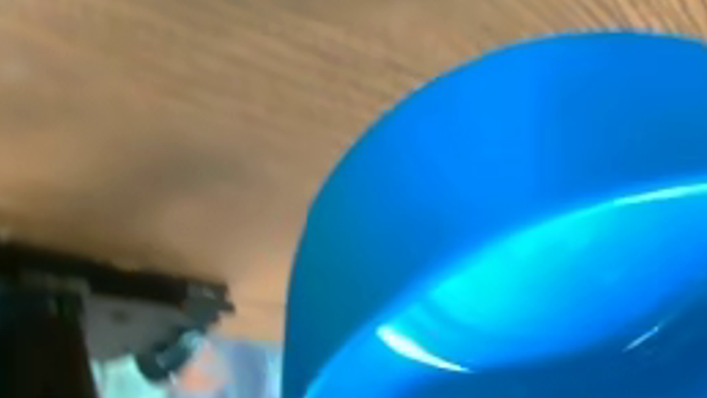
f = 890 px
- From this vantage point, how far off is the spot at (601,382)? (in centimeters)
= 15.3
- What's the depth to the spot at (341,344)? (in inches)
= 3.5
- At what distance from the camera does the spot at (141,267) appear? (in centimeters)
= 53.1
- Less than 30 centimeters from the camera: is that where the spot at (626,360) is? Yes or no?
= Yes
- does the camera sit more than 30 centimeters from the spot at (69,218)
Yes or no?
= Yes
